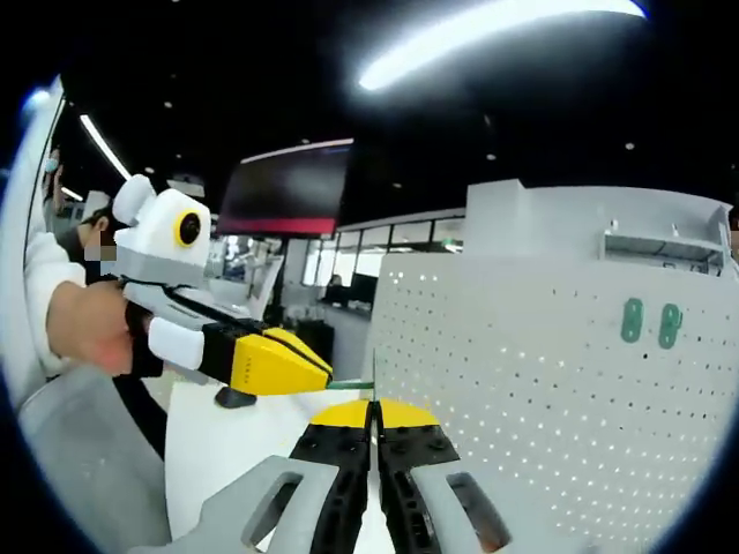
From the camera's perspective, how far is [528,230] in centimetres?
238.2

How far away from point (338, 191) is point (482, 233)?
8.059 feet

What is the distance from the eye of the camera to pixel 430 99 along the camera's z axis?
176.9 centimetres

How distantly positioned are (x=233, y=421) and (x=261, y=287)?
590 millimetres

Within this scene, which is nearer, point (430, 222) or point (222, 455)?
point (222, 455)

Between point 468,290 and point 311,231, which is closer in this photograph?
point 468,290

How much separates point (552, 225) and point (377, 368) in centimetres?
277.3

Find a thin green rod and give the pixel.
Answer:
[351, 384]

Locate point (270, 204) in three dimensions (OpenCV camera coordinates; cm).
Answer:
(-36.1, -28.5, 77.1)

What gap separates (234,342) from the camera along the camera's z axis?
99 mm

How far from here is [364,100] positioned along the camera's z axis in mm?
1927

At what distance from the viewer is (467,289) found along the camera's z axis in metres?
0.319

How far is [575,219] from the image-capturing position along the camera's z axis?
1.927m

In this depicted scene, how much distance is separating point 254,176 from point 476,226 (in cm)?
261.6

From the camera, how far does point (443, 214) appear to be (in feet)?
12.589

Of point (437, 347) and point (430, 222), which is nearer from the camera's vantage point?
point (437, 347)

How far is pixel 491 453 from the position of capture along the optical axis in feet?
0.780

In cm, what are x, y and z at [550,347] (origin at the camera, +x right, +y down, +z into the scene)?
(19.6, 6.9, 21.5)
